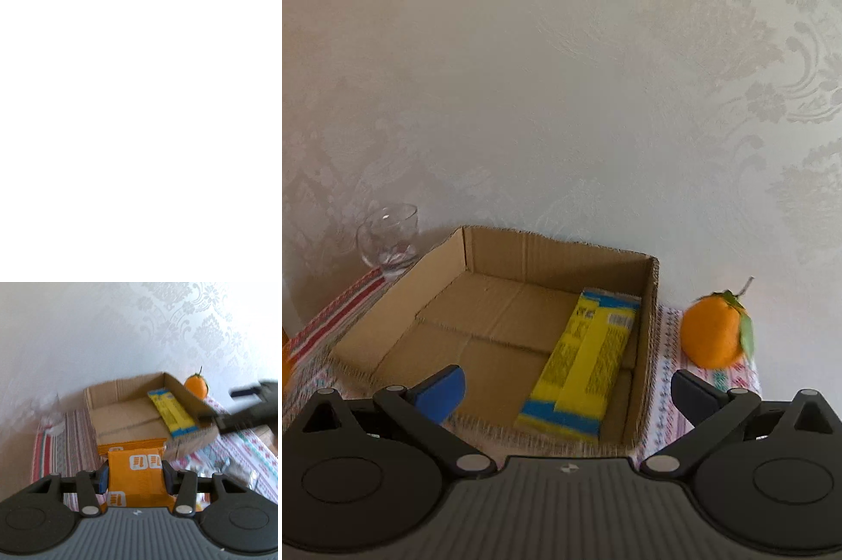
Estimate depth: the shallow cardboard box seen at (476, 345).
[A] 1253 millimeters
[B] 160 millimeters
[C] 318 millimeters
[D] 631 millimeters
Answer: [C]
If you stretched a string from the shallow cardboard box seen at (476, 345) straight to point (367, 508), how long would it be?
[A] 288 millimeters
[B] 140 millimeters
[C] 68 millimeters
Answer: [A]
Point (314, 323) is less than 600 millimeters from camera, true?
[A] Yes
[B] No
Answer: [A]
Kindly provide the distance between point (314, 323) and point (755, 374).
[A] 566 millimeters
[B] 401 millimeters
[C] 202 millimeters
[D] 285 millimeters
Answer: [A]
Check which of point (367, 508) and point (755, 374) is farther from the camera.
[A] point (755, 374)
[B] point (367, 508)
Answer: [A]
